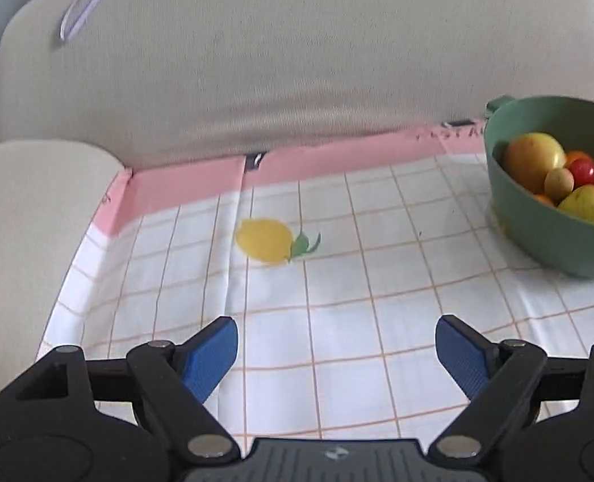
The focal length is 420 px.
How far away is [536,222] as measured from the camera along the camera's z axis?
260 millimetres

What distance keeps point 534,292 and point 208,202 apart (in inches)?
12.92

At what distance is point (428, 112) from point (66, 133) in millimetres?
507

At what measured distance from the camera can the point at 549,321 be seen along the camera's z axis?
26.1 cm

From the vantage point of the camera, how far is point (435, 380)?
257 mm

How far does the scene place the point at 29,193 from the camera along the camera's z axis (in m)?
0.448

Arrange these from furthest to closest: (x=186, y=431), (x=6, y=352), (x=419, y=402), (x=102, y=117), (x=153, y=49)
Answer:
(x=102, y=117) → (x=153, y=49) → (x=6, y=352) → (x=419, y=402) → (x=186, y=431)

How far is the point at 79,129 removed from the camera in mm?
533

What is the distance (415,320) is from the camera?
11.52 inches

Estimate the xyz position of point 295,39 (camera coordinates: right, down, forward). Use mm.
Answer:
(-5, -244, 474)

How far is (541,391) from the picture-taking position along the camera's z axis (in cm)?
8.3

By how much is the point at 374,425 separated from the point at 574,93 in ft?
1.755

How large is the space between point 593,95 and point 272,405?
0.598m

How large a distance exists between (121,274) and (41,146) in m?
0.279

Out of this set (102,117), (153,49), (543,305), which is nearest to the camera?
(543,305)

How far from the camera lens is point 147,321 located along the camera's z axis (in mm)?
344

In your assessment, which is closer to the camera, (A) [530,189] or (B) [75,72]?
(A) [530,189]

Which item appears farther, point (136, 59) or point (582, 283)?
point (136, 59)

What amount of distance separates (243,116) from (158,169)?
139mm

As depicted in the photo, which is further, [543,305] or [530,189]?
[530,189]

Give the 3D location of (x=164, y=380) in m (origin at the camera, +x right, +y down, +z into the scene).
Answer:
(-0.029, 0.030, 0.085)

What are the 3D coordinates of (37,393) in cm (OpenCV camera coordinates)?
(-5.9, 3.5, 7.8)

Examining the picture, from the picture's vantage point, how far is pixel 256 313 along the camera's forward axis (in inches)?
12.55
